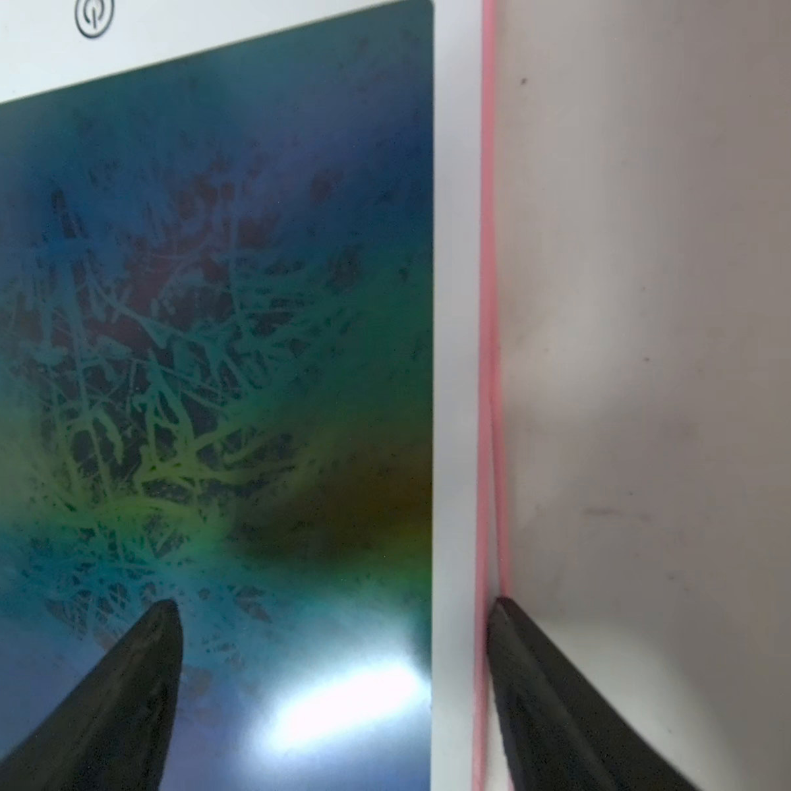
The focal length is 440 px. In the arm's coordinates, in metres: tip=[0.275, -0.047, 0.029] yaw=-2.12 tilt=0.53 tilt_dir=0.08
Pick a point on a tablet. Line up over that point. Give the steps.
Tablet: at (182, 188)
Where the gripper would land: (352, 612)
Gap right in the picture ≈ -0.041 m
Gap up in the picture ≈ 0.093 m
Picture right, in the arm's axes = (cos(yaw), sin(yaw)) = (cos(-2.12), sin(-2.12)) = (-0.522, -0.853)
Picture up, in the arm's axes = (-sin(yaw), cos(yaw)) = (0.853, -0.522)
Move = gap right * picture right + gap up * picture up = -0.041 * (-0.522, -0.853) + 0.093 * (0.853, -0.522) = (0.101, -0.014) m
Goal = tip + move = (0.275, -0.047) + (0.101, -0.014) = (0.376, -0.061) m
Length of the move = sqrt(0.101^2 + (-0.014)^2) = 0.102 m
Lined up before moving (within 0.02 m)? 0.102 >= 0.02, so no
